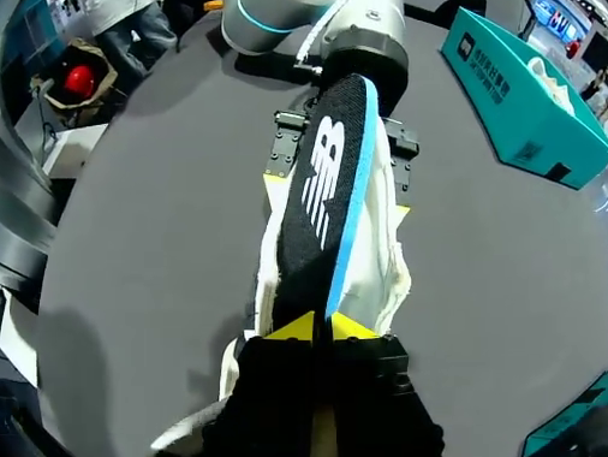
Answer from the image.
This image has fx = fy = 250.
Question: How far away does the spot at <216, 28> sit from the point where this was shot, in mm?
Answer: 432 millimeters

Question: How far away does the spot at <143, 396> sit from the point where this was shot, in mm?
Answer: 161 millimeters

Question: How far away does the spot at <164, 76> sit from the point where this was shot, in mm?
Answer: 343 millimeters

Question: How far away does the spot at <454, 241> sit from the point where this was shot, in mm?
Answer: 239 millimeters

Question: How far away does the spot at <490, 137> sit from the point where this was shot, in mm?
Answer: 315 millimeters

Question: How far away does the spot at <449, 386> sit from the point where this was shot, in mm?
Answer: 177 millimeters

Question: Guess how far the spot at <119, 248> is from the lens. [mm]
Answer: 218 millimeters

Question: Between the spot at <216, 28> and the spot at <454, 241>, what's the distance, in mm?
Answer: 635 millimeters

